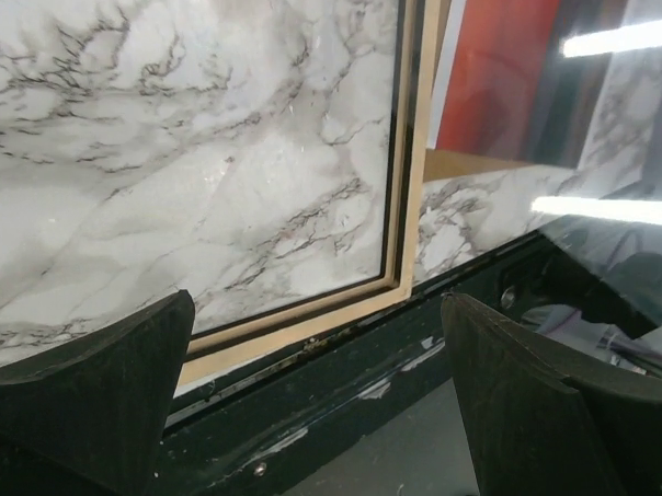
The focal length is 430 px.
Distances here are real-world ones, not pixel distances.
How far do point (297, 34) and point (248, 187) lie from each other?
97 mm

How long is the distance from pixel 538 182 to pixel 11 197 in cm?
47.8

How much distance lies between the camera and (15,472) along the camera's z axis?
65 mm

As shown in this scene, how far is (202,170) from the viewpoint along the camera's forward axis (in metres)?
0.25

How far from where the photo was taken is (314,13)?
26.0 centimetres

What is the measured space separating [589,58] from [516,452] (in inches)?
19.80

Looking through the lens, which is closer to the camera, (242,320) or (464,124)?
(242,320)

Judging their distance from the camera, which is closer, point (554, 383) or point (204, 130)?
point (554, 383)

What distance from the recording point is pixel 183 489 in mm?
314

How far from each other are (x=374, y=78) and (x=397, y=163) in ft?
0.21

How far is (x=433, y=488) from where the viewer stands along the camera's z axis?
22.24 inches

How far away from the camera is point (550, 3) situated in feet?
1.27

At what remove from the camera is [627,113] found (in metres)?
0.56

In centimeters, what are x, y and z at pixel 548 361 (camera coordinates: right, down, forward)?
(4.4, 2.3, 8.6)

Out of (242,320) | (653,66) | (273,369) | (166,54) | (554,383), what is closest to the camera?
(554,383)

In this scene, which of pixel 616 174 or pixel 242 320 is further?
pixel 616 174

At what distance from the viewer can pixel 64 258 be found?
223 mm

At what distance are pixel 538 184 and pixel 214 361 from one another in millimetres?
400

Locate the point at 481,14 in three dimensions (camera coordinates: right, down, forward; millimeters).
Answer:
(120, -186, 338)

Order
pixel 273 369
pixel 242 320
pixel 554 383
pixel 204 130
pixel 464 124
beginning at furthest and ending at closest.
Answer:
pixel 464 124, pixel 273 369, pixel 242 320, pixel 204 130, pixel 554 383

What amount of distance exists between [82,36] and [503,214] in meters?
0.40

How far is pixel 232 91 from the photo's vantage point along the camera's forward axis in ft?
0.81

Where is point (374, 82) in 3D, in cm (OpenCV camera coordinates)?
(3.1, -11.7, 30.3)
